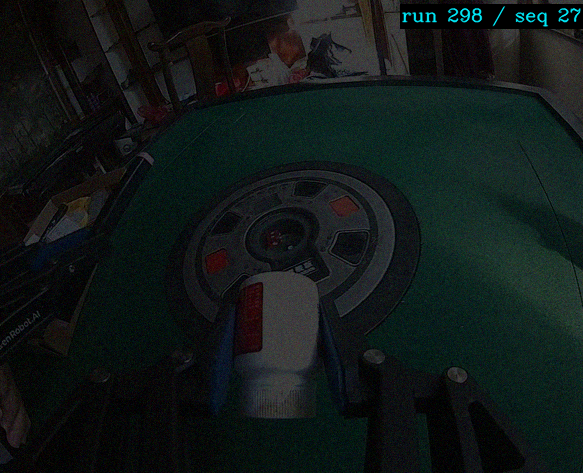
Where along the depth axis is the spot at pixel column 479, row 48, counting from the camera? About 68.4 centimetres.
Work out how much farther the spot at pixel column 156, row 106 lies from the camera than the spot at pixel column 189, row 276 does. About 225.1 centimetres.
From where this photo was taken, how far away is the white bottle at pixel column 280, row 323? About 9.6 centimetres.
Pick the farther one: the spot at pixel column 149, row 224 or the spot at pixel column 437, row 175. The spot at pixel column 149, row 224.
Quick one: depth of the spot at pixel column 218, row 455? About 12.8 centimetres.
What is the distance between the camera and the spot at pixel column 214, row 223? About 28.2 centimetres.
